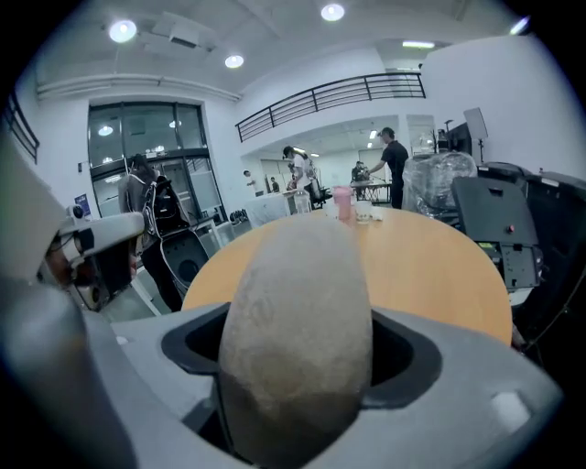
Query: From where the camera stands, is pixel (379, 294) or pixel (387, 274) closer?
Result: pixel (379, 294)
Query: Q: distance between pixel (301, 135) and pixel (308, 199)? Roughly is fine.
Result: approx. 4273 millimetres
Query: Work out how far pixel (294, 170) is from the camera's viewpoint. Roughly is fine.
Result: approx. 2454 millimetres
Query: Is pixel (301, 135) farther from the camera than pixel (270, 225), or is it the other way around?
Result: pixel (301, 135)
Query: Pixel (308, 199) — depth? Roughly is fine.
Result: approx. 561 millimetres
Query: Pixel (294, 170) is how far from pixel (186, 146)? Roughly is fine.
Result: approx. 3648 millimetres
